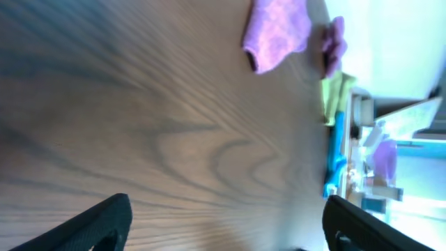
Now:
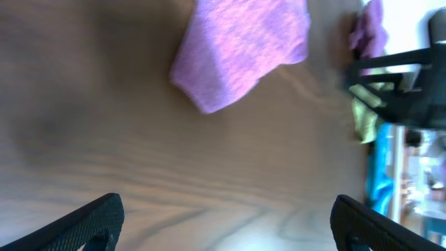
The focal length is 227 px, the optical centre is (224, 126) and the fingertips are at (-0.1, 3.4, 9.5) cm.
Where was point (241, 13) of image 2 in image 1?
[280, 11]
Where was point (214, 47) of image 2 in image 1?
[267, 29]
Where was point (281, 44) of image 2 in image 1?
[299, 34]
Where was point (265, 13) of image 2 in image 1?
[291, 13]
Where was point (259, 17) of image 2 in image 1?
[288, 14]
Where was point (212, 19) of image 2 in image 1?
[267, 12]
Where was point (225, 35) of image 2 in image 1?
[272, 23]
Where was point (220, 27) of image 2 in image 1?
[270, 17]
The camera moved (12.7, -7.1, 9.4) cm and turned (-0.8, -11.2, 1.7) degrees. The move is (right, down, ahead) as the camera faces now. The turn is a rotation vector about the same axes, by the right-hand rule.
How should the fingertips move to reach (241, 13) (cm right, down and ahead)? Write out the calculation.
Same point in image 1: (280, 11)
Lens distortion: small
With the camera's turn undone = (280, 11) rotated by (0.8, 11.2, -1.7) degrees = (327, -4)
Disparity in x = 327 − 241 = 86 px
Pixels from centre = 327 − 224 = 103 px
Depth = (focal length × move right − pixels from centre × move ahead) / disparity = (227 × 12.7 − 103 × 9.4) / 86 = (2882.9 − 968.2) / 86 = 1914.7 / 86 = 22.3 cm
Right of the camera = (x − centre x) × depth / focal length = (241 − 224) × 22.3 / 227 = 1.7 cm
Down from the camera = (y − centre y) × depth / focal length = (13 − 126) × 22.3 / 227 = -11.1 cm
From the fingertips = (right, down, depth) − fingertips = (1.7, -11.1, 22.3) − (-0.1, 3.4, 9.5) = (1.8, -14.5, 12.8) cm
Would the fingertips close on that exact spot? no
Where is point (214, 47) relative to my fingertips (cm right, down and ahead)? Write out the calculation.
Same point in image 1: (267, 29)
Lens distortion: small
With the camera's turn undone = (267, 29) rotated by (0.8, 11.2, -1.7) degrees = (313, 17)
Disparity in x = 313 − 214 = 99 px
Pixels from centre = 313 − 224 = 89 px
Depth = (focal length × move right − pixels from centre × move ahead) / disparity = (227 × 12.7 − 89 × 9.4) / 99 = (2882.9 − 836.6) / 99 = 2046.3 / 99 = 20.7 cm
Right of the camera = (x − centre x) × depth / focal length = (214 − 224) × 20.7 / 227 = -0.9 cm
Down from the camera = (y − centre y) × depth / focal length = (47 − 126) × 20.7 / 227 = -7.2 cm
From the fingertips = (right, down, depth) − fingertips = (-0.9, -7.2, 20.7) − (-0.1, 3.4, 9.5) = (-0.8, -10.6, 11.2) cm
Would the fingertips close on that exact spot? no
